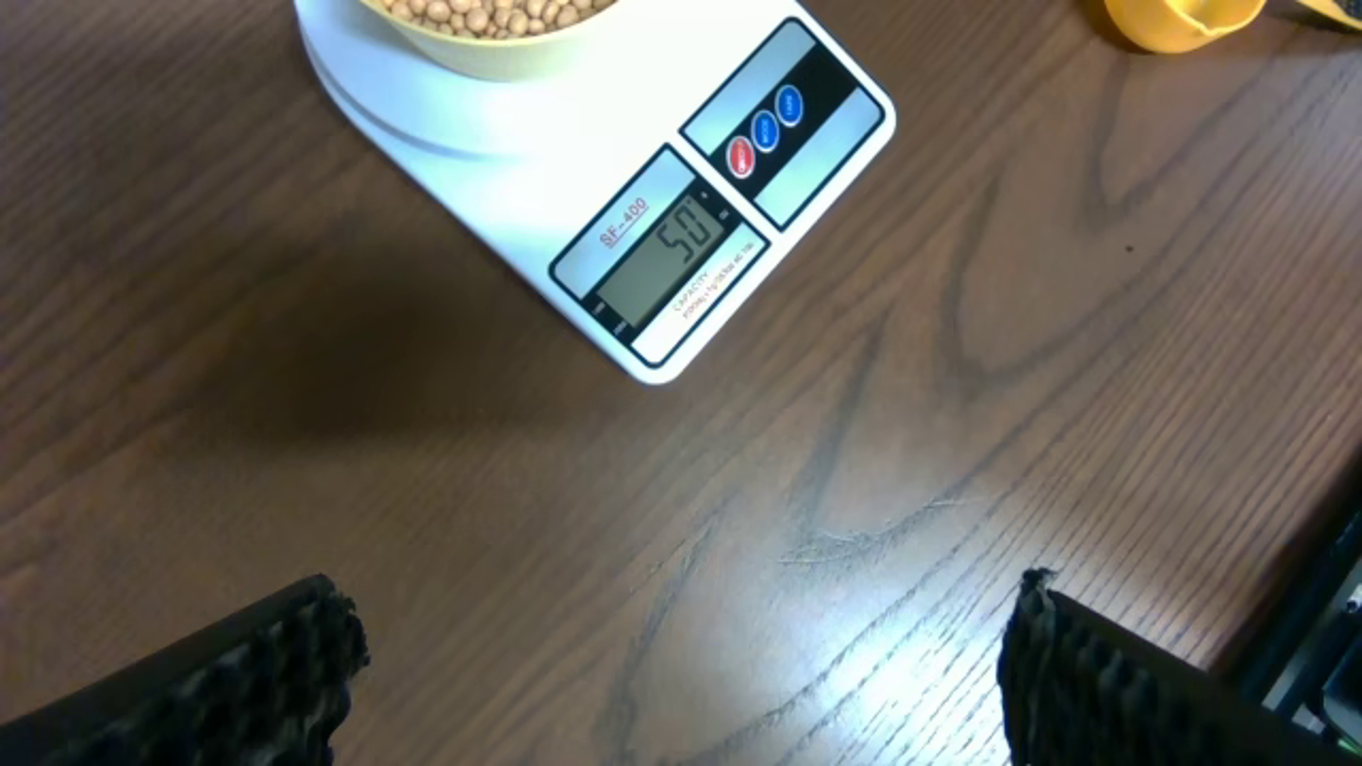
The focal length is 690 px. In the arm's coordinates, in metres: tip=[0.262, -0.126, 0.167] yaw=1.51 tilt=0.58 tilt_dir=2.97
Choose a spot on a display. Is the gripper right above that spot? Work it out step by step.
Display: at (669, 254)
Where the gripper would land: (650, 525)
Offset right in the picture ≈ 0.005 m
Offset up in the picture ≈ 0.101 m
Picture right, in the arm's axes = (cos(yaw), sin(yaw)) = (cos(1.51), sin(1.51)) = (0.061, 0.998)
Picture up, in the arm's axes = (-sin(yaw), cos(yaw)) = (-0.998, 0.061)
Move = offset right × picture right + offset up × picture up = 0.005 × (0.061, 0.998) + 0.101 × (-0.998, 0.061) = (-0.100, 0.011) m
Target = tip + move = (0.262, -0.126) + (-0.100, 0.011) = (0.162, -0.115) m
Length of the move = √((-0.100)² + 0.011²) = 0.101 m
Lined up (within 0.02 m)? 0.101 ≥ 0.02, so no
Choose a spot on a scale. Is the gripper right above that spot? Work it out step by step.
Scale: at (641, 171)
Where the gripper would land: (650, 525)
Offset right in the picture ≈ -0.006 m
Offset up in the picture ≈ 0.132 m
Picture right, in the arm's axes = (cos(yaw), sin(yaw)) = (cos(1.51), sin(1.51)) = (0.061, 0.998)
Picture up, in the arm's axes = (-sin(yaw), cos(yaw)) = (-0.998, 0.061)
Move = offset right × picture right + offset up × picture up = -0.006 × (0.061, 0.998) + 0.132 × (-0.998, 0.061) = (-0.132, 0.002) m
Target = tip + move = (0.262, -0.126) + (-0.132, 0.002) = (0.130, -0.124) m
Length of the move = √((-0.132)² + 0.002²) = 0.132 m
Lined up (within 0.02 m)? 0.132 ≥ 0.02, so no
